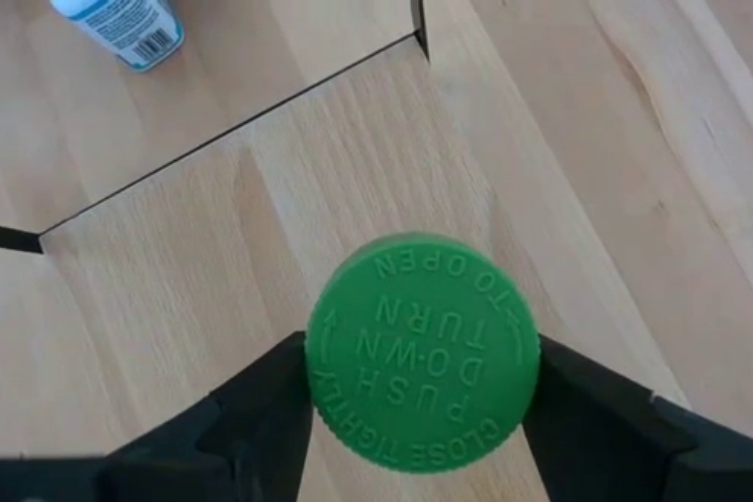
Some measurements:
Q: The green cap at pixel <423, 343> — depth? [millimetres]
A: 92 millimetres
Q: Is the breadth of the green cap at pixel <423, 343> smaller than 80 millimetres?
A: yes
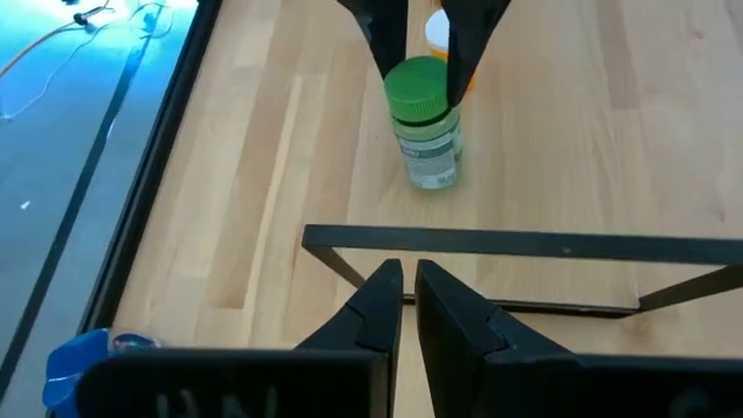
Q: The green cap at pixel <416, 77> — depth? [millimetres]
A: 239 millimetres
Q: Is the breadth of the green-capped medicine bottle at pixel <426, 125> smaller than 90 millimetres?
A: yes
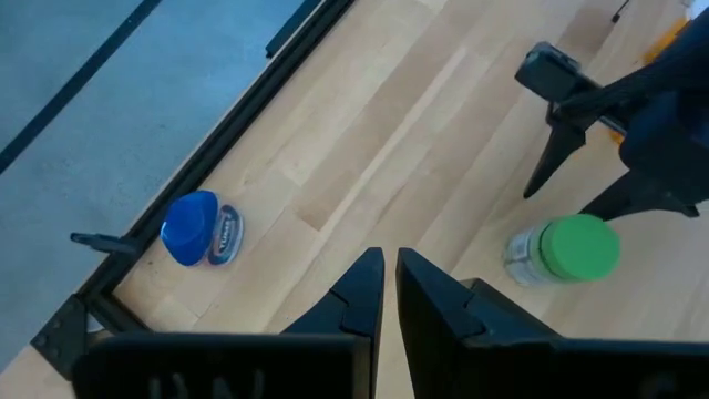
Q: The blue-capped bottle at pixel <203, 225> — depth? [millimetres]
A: 315 millimetres
